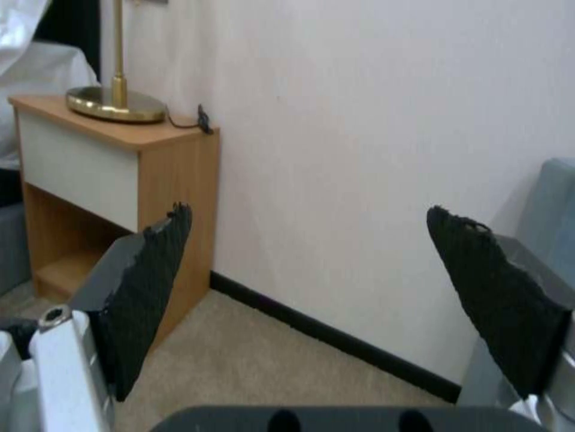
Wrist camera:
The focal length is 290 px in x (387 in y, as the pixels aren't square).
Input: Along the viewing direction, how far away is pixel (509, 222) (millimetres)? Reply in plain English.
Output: Depth: 718 mm.
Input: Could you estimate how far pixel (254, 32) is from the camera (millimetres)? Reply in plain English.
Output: Somewhere near 835 mm.
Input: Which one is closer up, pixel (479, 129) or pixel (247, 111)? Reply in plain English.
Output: Pixel (479, 129) is closer to the camera.
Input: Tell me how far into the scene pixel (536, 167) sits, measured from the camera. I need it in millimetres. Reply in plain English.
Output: About 678 mm.
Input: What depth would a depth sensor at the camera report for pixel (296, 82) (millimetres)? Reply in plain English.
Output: It's about 824 mm away.
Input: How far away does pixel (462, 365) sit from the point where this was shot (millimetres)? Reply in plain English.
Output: Estimated at 826 mm.
